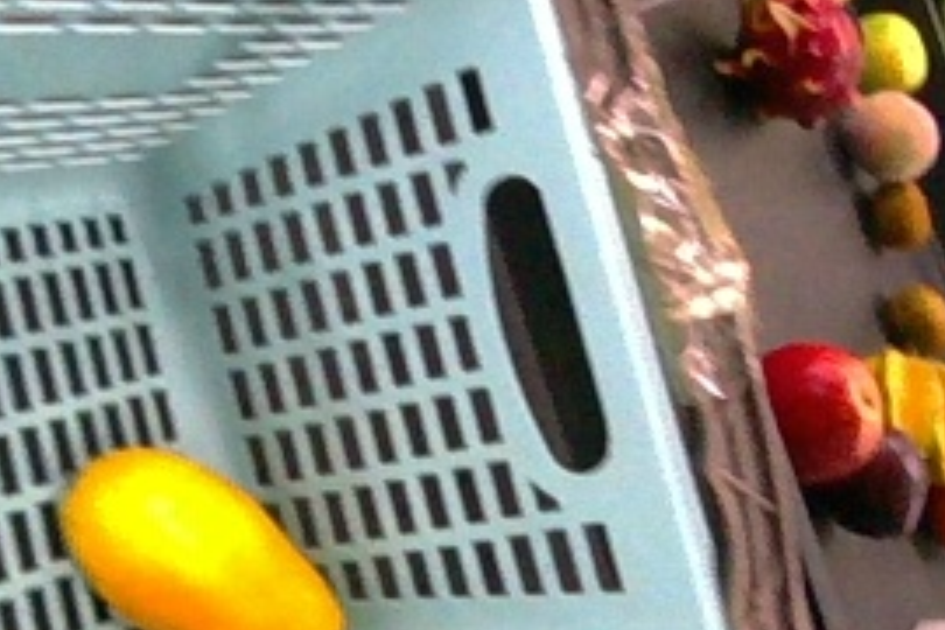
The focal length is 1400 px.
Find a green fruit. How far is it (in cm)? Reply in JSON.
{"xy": [897, 68], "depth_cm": 131.5}
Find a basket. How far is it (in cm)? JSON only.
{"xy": [173, 155], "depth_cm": 57.7}
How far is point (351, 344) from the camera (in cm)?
54.6
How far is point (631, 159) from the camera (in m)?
0.260
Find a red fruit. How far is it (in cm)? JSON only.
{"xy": [827, 400], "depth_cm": 96.6}
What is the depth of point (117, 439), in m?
0.547
